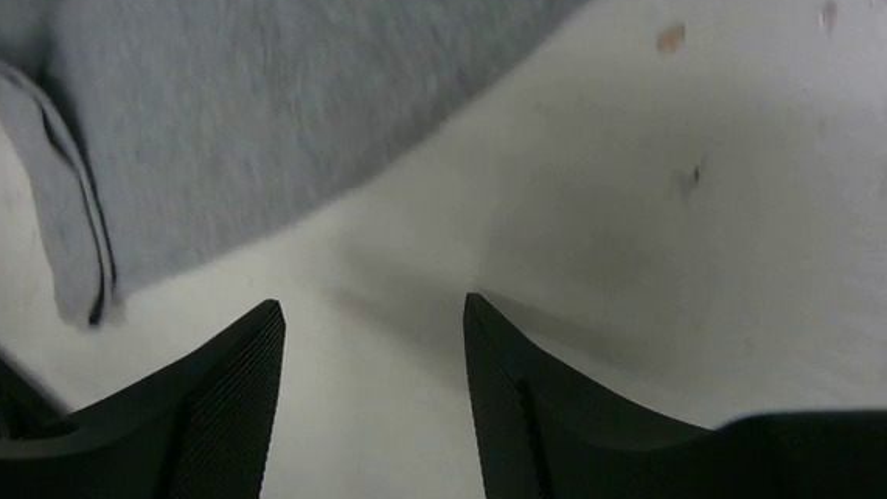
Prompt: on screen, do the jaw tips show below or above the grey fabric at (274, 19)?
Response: Below

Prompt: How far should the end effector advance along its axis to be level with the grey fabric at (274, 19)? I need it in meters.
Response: 0.079m

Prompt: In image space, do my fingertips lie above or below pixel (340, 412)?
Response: Above

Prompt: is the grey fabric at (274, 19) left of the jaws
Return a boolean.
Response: True

